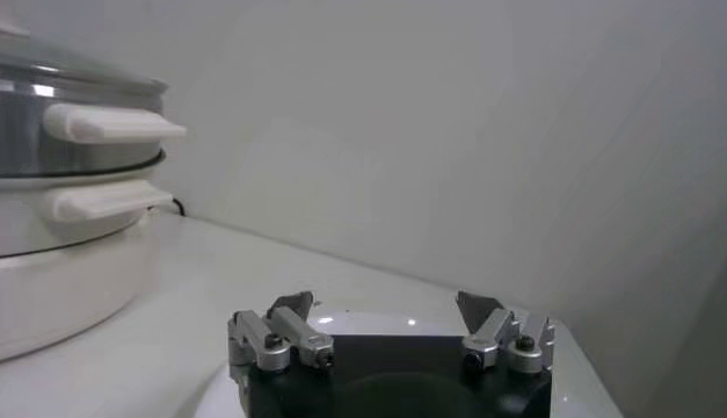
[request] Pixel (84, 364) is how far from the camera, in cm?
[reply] 30.8 centimeters or so.
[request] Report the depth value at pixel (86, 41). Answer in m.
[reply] Approximately 0.637 meters.
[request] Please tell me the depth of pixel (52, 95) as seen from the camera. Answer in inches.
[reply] I'd estimate 9.7 inches.
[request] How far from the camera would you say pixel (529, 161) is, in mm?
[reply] Maybe 517 millimeters.
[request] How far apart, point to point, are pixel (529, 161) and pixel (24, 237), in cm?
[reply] It comes to 53.2 centimeters.
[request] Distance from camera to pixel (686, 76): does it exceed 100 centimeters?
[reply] no
